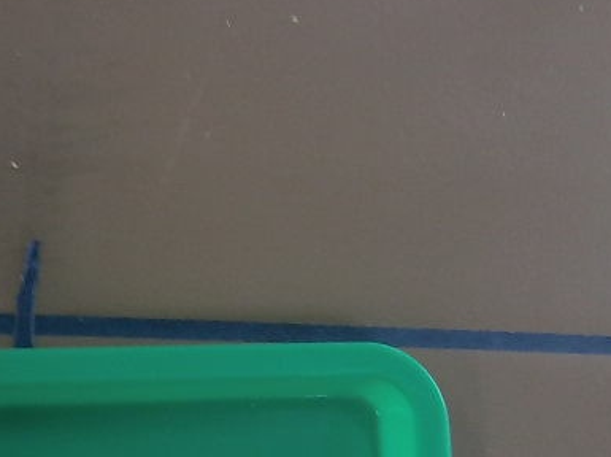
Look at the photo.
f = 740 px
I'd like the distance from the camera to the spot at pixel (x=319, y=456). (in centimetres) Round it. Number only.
35
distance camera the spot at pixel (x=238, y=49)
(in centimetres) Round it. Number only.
38
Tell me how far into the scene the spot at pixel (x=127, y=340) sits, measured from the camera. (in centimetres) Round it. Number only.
34
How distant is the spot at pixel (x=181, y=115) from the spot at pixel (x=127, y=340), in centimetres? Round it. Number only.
11
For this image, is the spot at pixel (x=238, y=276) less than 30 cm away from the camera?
No
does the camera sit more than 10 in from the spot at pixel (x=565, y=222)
Yes
